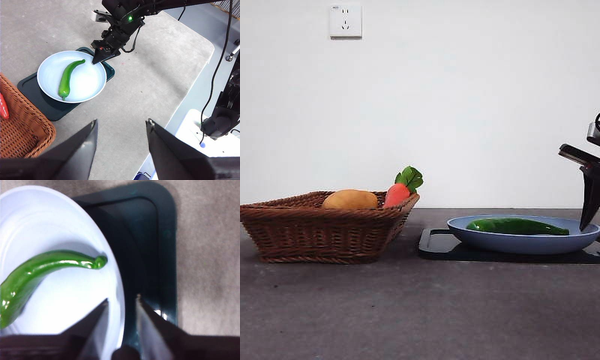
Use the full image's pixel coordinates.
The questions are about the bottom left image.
[request] The pepper at column 45, row 272 is the target. How far do I shift sideways and vertically to align? I need it in millimeters.
[reply] Left: 71 mm and up: 14 mm
[request] Advance the TCP 12 mm along its approach direction: would it remain short of the pepper at column 45, row 272? Yes or no?
[reply] Yes
[request] How far would my fingertips travel in a straight line to get to the tray at column 153, row 251? I need it in millimeters.
[reply] 48 mm
